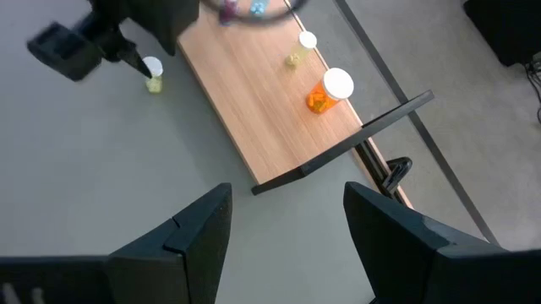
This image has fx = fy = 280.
**If a detector's box slid from the pale yellow bottle at x=153, y=62 onto the orange bottle at x=333, y=89 by mistake, did it slide right or left?
1) left
2) right**
2

**A person stands across from the camera looking straight at it. To that person, is the orange bottle at x=333, y=89 on the left or right side of the pale yellow bottle at x=153, y=62?
1) right
2) left**
2

